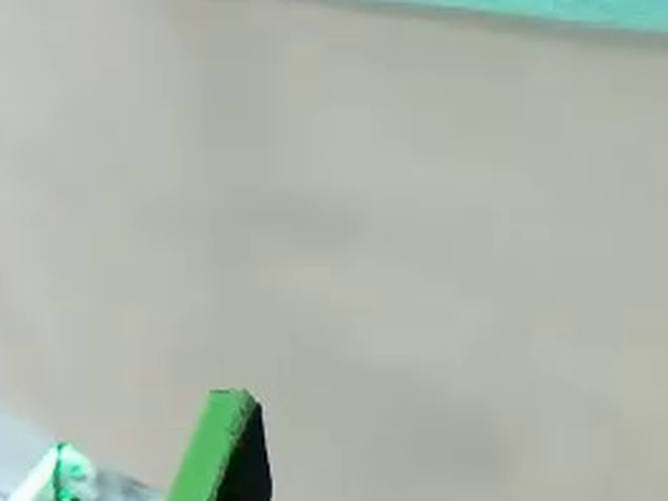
1. Can you tell how far the spot at [6, 295] is from the camera?
A. 49.3 cm B. 94.6 cm
A. 49.3 cm
2. what is distance of the spot at [328, 391] to the camera
A. 38.6 cm B. 22.0 cm
A. 38.6 cm
3. Say whether the spot at [218, 207] is located less than 80 cm from the camera that shot this.
A. No B. Yes
B. Yes
